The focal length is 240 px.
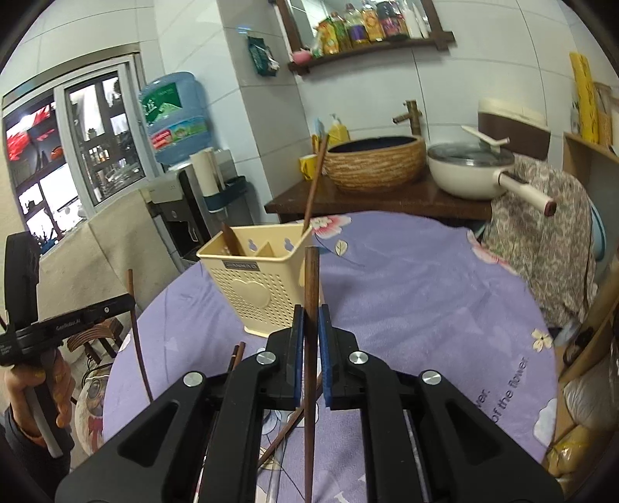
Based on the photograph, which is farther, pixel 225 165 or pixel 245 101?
pixel 225 165

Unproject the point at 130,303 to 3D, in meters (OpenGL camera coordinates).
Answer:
(-0.187, -0.056, -0.192)

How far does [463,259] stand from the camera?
34.3 centimetres

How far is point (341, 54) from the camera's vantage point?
75.7cm

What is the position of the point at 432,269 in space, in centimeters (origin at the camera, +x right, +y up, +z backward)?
(20.2, -3.2, -35.3)

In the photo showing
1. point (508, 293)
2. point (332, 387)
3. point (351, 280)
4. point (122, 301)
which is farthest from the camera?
point (351, 280)

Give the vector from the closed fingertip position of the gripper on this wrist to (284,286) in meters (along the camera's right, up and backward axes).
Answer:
(-0.028, -0.002, -0.123)

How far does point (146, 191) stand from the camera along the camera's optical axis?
917 millimetres

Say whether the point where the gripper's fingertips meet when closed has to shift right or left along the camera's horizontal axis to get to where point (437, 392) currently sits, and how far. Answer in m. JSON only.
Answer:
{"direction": "right", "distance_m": 0.037}

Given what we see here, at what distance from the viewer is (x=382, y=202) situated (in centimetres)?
67.1

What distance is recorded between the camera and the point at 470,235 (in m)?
0.40

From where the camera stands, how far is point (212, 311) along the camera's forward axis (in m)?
0.42

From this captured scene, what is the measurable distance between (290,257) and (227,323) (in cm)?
23.5

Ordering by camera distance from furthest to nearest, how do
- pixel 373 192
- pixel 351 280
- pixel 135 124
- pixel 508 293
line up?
pixel 135 124 → pixel 373 192 → pixel 351 280 → pixel 508 293

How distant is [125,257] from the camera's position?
2.803 ft

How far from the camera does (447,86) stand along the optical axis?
68.7cm

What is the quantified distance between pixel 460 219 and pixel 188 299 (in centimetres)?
73.8

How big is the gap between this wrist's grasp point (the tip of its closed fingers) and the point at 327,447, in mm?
176

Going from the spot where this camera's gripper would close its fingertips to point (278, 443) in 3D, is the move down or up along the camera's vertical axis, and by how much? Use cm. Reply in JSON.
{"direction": "down", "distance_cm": 17.5}

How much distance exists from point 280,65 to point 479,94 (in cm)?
90.6

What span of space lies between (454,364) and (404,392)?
23.0 centimetres

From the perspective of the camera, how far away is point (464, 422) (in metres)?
0.04

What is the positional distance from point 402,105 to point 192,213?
98.3cm

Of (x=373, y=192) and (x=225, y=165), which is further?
(x=225, y=165)

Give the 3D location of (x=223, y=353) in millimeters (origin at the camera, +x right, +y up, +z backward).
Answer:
(-133, -162, -329)

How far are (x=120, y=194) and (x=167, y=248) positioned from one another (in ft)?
1.24

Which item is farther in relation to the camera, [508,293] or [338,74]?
[338,74]
